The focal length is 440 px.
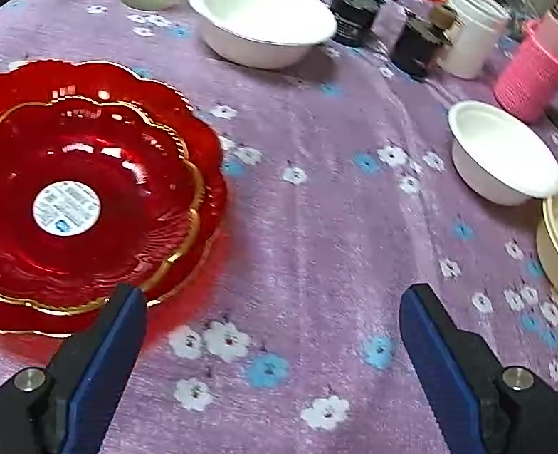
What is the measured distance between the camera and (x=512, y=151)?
0.415 meters

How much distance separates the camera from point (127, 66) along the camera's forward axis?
13.93 inches

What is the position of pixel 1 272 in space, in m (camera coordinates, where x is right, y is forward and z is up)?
(-0.150, 0.203, -0.029)

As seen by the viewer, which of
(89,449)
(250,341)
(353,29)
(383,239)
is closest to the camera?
(89,449)

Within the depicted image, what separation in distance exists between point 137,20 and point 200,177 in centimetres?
25.2

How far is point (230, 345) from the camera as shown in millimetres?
240

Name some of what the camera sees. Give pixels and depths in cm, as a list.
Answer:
- larger white bowl (260, 19): 43.4 cm
- purple flowered tablecloth (311, 406): 23.3 cm
- pink-sleeved flask (542, 64): 44.7 cm
- small white bowl (503, 153): 41.9 cm

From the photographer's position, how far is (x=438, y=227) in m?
0.348

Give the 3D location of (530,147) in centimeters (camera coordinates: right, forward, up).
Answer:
(26.7, 40.3, 7.7)

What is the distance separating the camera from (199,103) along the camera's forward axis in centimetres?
35.2

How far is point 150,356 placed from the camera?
8.65 inches

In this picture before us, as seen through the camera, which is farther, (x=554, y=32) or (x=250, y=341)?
(x=554, y=32)

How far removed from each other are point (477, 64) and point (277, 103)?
32.0 cm

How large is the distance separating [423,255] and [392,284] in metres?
0.043

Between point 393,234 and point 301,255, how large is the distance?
0.081 metres

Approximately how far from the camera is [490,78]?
22.12 inches

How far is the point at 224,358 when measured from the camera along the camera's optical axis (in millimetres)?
235

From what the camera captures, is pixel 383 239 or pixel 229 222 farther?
pixel 383 239
